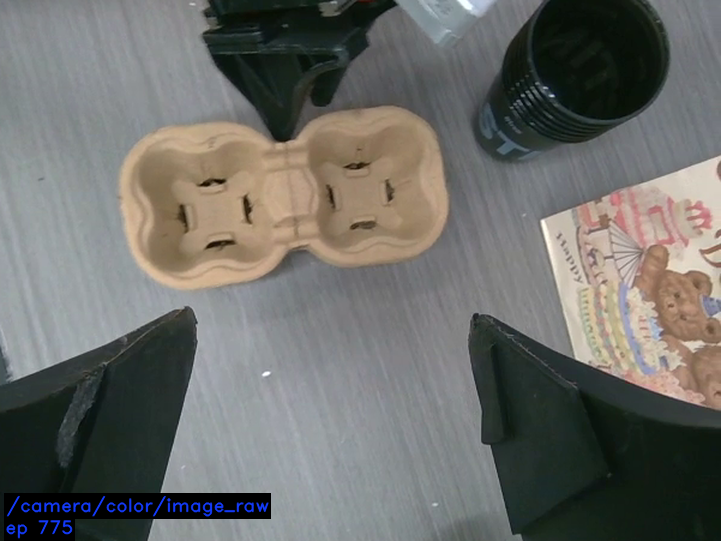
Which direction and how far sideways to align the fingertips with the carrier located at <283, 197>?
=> 3.4 centimeters left
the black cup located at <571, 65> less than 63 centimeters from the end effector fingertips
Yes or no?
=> Yes
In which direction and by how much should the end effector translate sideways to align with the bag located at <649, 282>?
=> 19.9 centimeters right
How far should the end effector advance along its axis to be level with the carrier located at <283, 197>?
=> About 15.1 centimeters
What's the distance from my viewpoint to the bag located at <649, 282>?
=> About 29.5 centimeters
